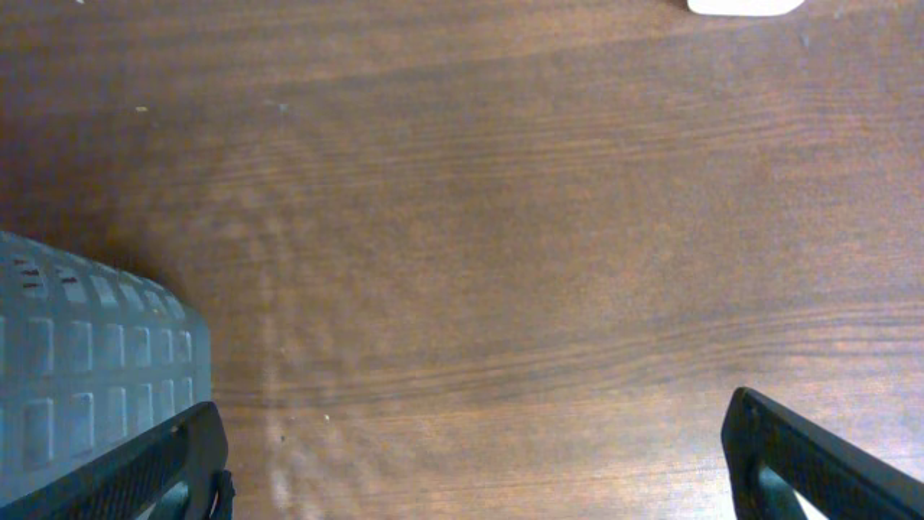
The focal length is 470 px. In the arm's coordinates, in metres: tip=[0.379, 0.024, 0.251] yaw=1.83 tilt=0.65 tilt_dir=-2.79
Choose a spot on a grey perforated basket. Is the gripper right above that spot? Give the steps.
Grey perforated basket: at (104, 341)
Where the gripper would land: (488, 373)
Offset right in the image: about -0.195 m
Offset up in the image: about 0.019 m
Image right, in the arm's axes = (cos(yaw), sin(yaw)) = (cos(1.83), sin(1.83)) = (-0.256, 0.967)
Image up, in the arm's axes = (-sin(yaw), cos(yaw)) = (-0.967, -0.256)
Move = offset right * image right + offset up * image up = -0.195 * (-0.256, 0.967) + 0.019 * (-0.967, -0.256) = (0.032, -0.193) m
Goal = tip + move = (0.379, 0.024) + (0.032, -0.193) = (0.411, -0.169) m
Distance to move = sqrt(0.032^2 + (-0.193)^2) = 0.196 m
Lined up (within 0.02 m)? 0.196 >= 0.02, so no
